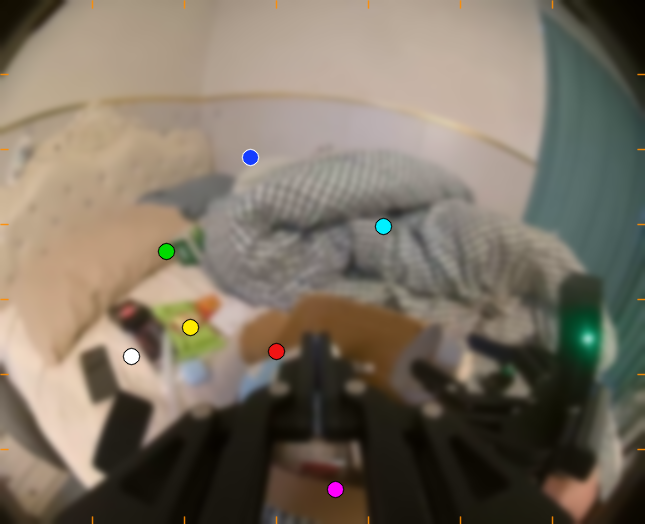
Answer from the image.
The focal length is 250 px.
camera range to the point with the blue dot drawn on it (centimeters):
134.9
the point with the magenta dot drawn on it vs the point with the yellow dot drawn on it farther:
point with the yellow dot drawn on it
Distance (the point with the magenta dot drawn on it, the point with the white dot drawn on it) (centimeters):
44.9
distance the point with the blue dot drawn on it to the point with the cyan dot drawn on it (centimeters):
114.2
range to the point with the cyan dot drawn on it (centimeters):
54.1
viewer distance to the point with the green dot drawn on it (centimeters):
64.4
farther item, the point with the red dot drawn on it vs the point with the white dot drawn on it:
point with the white dot drawn on it
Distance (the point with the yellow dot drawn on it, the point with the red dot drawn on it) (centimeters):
22.5
